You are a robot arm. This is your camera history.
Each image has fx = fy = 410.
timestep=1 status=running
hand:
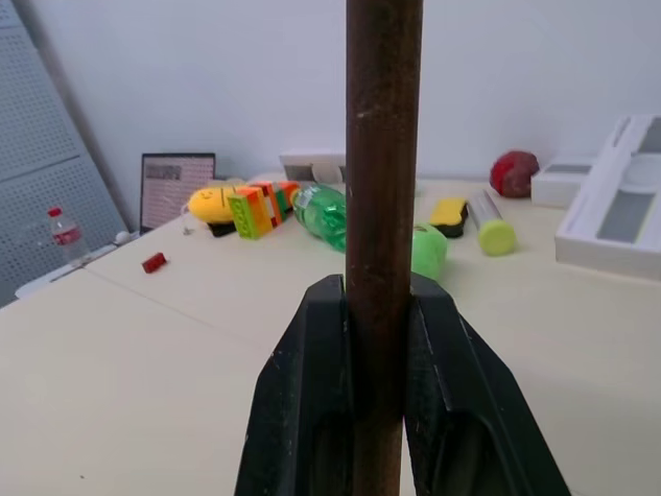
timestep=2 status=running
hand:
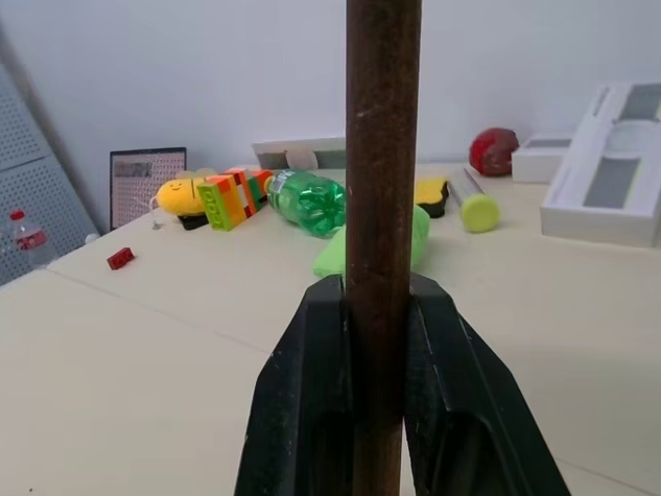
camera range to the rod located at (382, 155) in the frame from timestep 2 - 7.0 cm
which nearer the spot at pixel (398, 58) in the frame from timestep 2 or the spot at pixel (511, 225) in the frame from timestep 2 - the spot at pixel (398, 58) in the frame from timestep 2
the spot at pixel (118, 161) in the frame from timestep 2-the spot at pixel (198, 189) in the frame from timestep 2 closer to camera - the spot at pixel (198, 189) in the frame from timestep 2
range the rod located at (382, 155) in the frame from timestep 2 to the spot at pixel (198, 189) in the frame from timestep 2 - 51.2 cm
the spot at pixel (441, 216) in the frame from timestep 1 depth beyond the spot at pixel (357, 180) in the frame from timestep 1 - 40.2 cm
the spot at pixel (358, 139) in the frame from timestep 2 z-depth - 7.2 cm
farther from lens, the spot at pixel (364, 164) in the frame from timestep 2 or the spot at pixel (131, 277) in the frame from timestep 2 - the spot at pixel (131, 277) in the frame from timestep 2
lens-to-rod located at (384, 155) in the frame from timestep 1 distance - 7.1 cm
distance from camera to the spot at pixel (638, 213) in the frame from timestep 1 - 34.5 cm
